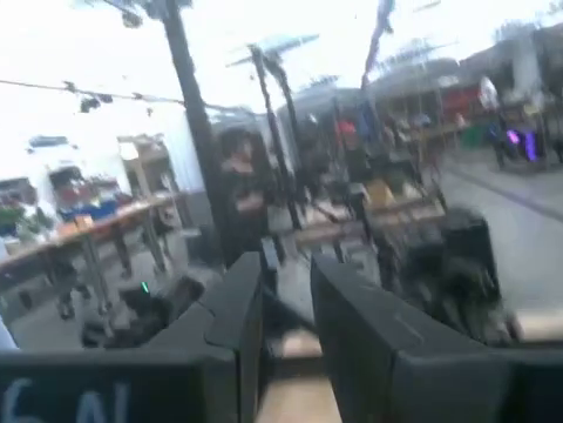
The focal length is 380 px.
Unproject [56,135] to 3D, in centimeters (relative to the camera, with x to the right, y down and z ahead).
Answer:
(-222.2, -75.0, 356.3)

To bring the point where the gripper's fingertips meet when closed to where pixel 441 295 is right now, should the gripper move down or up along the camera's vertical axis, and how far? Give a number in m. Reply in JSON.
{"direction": "down", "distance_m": 0.109}

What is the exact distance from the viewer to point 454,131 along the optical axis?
392.5cm

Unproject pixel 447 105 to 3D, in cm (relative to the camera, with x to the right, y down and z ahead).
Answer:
(161.0, -103.8, 386.7)

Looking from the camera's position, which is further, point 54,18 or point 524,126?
point 524,126

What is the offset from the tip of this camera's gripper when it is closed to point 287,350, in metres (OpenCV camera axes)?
(0.011, 0.266, 0.672)

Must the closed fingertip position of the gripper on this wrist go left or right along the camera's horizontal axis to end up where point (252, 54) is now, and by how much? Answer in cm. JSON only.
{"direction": "left", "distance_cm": 25.3}

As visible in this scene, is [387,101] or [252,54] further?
[387,101]

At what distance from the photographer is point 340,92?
11.733ft

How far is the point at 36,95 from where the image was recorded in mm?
3423

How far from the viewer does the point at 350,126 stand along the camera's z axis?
11.957ft

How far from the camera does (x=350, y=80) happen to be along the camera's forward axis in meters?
3.58

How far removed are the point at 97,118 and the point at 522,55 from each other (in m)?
4.15

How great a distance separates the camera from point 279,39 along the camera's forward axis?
3.36m

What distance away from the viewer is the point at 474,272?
606mm

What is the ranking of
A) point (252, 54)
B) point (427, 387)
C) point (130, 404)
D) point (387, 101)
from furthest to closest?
point (387, 101), point (252, 54), point (427, 387), point (130, 404)

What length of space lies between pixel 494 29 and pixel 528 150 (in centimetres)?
122.4

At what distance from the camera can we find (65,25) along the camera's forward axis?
3.31m

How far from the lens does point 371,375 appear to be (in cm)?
6.9

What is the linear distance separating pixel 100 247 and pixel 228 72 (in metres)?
2.00

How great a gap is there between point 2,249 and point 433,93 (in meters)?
4.08

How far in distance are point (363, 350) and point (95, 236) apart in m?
3.83

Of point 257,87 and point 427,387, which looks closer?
point 427,387

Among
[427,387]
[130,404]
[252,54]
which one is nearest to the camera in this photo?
[130,404]

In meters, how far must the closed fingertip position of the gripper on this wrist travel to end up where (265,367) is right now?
0.72

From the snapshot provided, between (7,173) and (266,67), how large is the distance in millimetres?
2684

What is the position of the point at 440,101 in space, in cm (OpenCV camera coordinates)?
(153.8, -107.0, 385.3)
